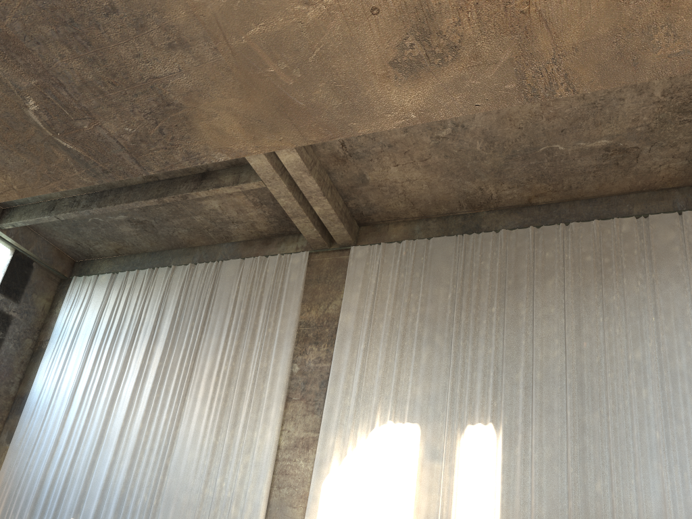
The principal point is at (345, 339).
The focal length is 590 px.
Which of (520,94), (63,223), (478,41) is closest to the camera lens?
(478,41)

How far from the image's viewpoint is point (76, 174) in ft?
15.3

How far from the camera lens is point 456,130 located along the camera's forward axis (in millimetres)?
11033

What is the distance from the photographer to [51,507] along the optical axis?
13.8 metres

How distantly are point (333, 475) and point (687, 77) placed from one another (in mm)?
9049

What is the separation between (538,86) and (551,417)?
8.00m

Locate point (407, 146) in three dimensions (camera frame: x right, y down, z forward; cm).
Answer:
(119, -376, 1158)

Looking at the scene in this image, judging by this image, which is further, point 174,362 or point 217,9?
point 174,362

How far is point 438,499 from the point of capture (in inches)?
415

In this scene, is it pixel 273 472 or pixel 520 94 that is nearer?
pixel 520 94

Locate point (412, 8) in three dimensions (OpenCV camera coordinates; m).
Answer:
(0.34, -1.68, 3.01)

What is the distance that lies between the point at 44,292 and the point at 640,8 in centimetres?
1749

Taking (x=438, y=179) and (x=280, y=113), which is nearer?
(x=280, y=113)

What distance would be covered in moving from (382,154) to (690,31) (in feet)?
30.4

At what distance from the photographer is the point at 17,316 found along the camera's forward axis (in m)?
16.3

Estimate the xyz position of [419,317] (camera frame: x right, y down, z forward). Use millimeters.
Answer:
(1515, -466, 12273)

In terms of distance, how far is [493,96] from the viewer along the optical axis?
3.44 metres

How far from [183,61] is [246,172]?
30.6 feet

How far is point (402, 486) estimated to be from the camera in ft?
35.6

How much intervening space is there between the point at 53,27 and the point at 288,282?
1061cm

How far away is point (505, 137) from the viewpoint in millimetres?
11018

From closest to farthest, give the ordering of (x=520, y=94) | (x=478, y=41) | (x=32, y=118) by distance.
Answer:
(x=478, y=41), (x=520, y=94), (x=32, y=118)

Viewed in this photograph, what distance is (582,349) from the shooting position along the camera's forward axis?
10.7 meters
